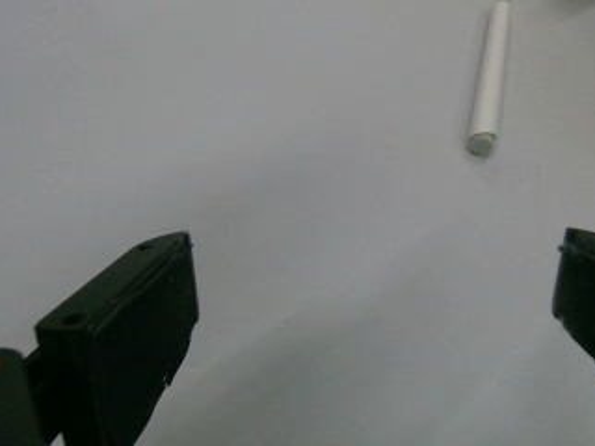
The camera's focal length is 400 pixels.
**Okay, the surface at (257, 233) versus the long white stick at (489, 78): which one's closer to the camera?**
the surface at (257, 233)

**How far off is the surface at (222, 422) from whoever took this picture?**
0.120 meters

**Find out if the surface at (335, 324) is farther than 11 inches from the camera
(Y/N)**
N

